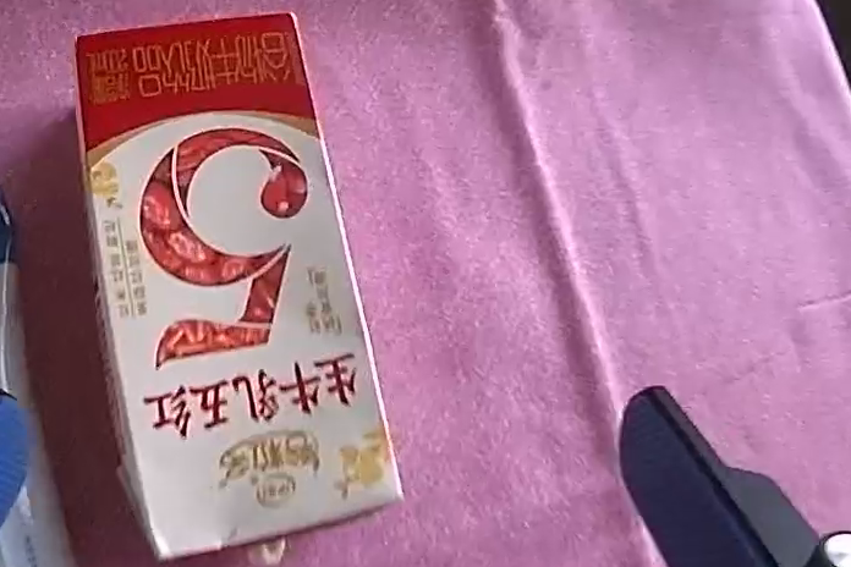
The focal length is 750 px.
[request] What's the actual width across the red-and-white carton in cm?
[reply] 5.1
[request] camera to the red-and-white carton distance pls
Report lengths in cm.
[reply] 14.7
